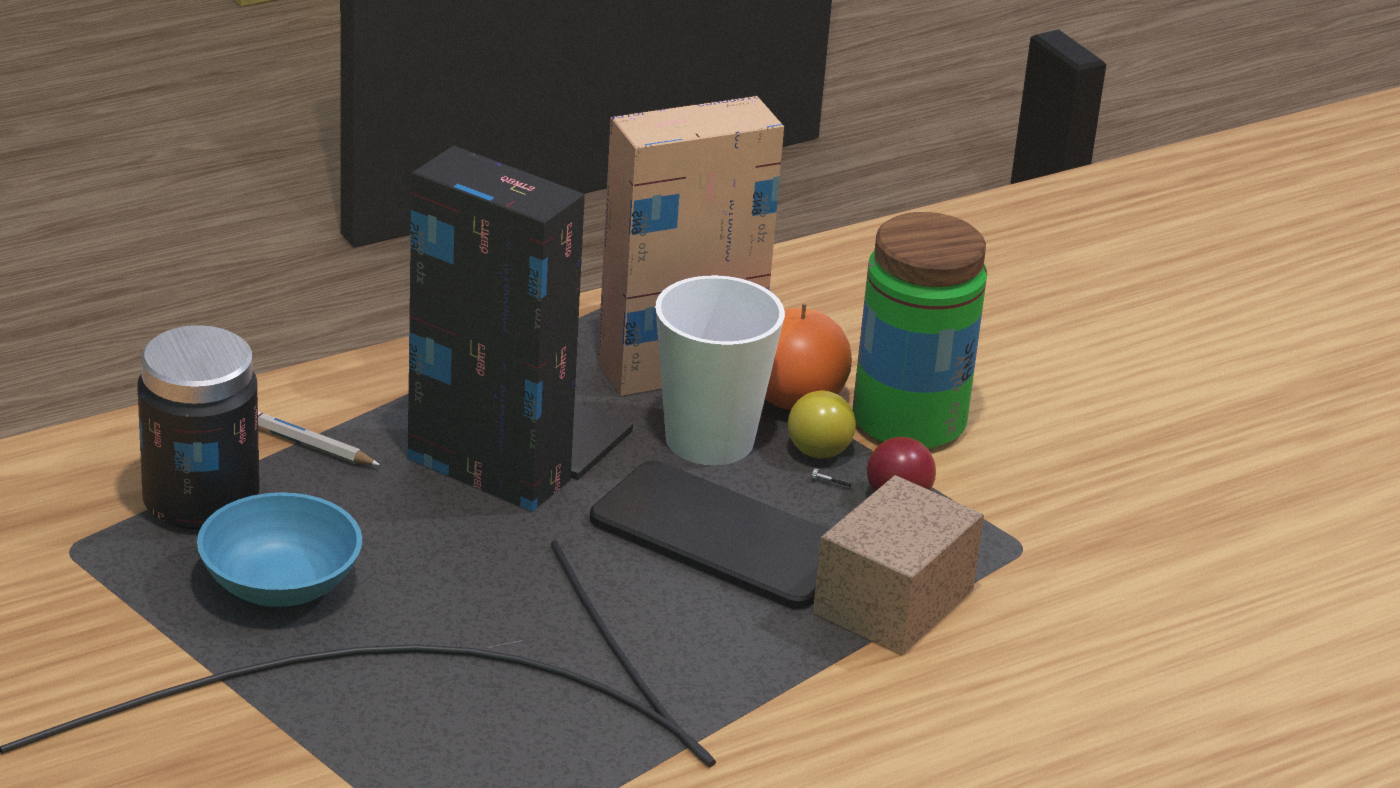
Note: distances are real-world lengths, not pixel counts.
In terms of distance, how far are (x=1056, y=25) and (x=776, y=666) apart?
219.6 centimetres

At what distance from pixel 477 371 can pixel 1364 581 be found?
20.32 inches

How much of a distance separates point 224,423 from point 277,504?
0.188 ft

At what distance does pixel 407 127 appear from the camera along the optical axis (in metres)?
3.136

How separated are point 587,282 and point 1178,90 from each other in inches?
33.20

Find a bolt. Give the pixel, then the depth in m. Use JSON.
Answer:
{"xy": [829, 478], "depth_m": 1.785}

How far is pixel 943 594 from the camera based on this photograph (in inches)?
65.96

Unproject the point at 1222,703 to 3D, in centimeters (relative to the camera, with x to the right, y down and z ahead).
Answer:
(27.9, 16.6, 164.2)

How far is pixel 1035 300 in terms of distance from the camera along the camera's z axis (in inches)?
77.77

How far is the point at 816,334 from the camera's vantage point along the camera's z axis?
1819mm

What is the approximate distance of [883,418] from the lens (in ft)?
5.942

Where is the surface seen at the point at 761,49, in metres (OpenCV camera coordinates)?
(0.067, -0.374, 3.329)

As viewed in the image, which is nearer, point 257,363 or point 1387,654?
point 1387,654

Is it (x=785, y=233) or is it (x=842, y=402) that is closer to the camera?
(x=842, y=402)

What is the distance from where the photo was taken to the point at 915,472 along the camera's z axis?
1750 mm

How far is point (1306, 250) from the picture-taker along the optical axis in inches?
80.75

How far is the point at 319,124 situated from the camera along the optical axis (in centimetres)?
340.0

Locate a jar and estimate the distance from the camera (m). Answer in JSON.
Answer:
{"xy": [920, 328], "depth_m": 1.770}

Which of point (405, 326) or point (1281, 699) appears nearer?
point (1281, 699)
